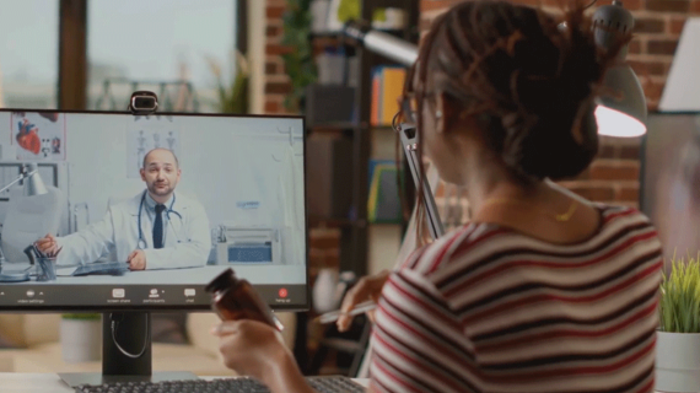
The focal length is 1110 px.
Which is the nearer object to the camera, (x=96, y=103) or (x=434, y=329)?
(x=434, y=329)

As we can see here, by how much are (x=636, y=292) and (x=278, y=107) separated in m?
4.51

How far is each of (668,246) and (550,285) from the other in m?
2.62

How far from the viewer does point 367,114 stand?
14.6ft

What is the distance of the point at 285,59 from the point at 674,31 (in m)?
1.98

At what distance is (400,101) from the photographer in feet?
3.81

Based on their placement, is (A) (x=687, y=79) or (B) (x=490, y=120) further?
(A) (x=687, y=79)

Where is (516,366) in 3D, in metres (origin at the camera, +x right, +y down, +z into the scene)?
(0.15, 0.16, 1.02)

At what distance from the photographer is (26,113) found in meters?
1.81

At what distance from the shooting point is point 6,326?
4.04 meters

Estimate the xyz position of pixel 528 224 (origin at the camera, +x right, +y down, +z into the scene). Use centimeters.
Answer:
(17, 3, 107)

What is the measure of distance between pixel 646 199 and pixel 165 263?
2238 mm

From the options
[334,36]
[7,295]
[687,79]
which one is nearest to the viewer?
[7,295]

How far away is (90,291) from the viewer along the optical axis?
1.79 meters

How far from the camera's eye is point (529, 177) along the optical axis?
3.64 ft

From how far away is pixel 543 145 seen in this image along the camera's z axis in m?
1.08

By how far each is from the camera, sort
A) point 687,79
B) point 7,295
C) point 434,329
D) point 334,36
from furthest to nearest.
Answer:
point 334,36
point 687,79
point 7,295
point 434,329

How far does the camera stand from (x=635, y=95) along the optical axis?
1.66 m

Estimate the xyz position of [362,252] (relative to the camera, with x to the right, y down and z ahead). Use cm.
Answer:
(5, 24, 468)

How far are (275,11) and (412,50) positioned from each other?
2.77m

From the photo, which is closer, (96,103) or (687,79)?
(687,79)

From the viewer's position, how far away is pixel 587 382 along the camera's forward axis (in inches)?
41.4

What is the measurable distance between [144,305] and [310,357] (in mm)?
3102
